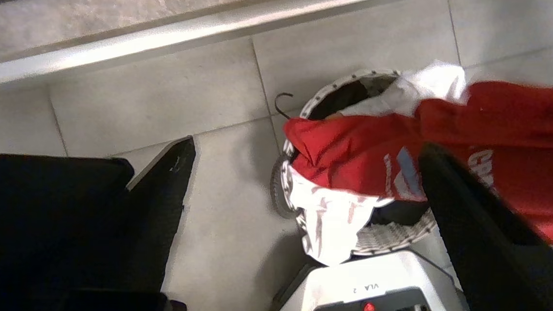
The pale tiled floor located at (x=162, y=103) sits 93 cm from the camera.
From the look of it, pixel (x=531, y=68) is 98 cm from the camera.
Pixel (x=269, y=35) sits 93 cm from the camera.
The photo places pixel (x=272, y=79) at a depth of 94 cm.
